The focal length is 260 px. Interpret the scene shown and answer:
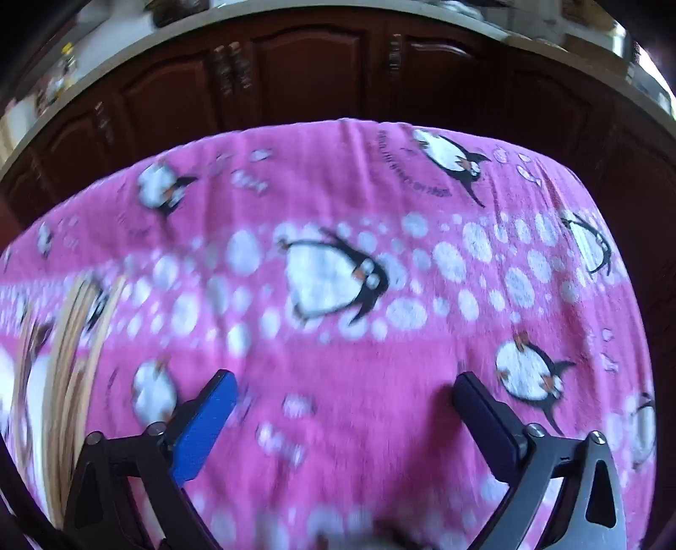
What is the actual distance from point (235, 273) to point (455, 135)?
17.1 centimetres

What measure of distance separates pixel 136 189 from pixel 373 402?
0.684 feet

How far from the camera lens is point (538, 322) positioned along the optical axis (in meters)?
0.12

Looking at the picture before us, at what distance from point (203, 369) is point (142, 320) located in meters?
0.06

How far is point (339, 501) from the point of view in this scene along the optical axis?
83mm

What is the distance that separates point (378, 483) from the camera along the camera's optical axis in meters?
0.09

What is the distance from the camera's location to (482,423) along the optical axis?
0.08 meters

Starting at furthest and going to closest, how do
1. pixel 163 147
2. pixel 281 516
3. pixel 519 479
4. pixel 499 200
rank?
pixel 163 147 → pixel 499 200 → pixel 281 516 → pixel 519 479

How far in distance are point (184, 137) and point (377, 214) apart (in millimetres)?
751

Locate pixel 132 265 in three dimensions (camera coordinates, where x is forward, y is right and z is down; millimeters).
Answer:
(144, -151, -25)

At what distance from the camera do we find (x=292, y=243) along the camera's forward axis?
5.49 inches

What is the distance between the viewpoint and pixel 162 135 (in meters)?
0.51

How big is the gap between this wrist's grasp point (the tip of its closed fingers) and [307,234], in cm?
7.6

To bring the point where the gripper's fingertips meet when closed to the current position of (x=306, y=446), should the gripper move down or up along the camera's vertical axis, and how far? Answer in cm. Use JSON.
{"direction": "down", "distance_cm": 2.5}

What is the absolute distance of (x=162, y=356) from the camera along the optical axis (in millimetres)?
118

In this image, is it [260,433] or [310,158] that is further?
[310,158]

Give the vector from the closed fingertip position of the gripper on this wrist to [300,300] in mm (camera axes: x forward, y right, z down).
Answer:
(3, -22, -36)

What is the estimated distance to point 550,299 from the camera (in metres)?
0.12

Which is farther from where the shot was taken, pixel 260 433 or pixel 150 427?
pixel 260 433

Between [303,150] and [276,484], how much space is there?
174mm

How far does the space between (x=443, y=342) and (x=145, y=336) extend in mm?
167

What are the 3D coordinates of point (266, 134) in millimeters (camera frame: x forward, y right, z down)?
(139, -48, -107)

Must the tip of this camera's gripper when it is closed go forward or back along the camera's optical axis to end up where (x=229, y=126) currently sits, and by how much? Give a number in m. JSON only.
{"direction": "forward", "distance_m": 0.433}

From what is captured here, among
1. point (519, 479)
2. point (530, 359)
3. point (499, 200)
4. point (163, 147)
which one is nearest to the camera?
point (519, 479)

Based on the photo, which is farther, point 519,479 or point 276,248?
point 276,248

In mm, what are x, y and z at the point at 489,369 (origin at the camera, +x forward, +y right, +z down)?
(110, 73, 34)

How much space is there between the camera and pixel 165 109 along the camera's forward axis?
447 millimetres
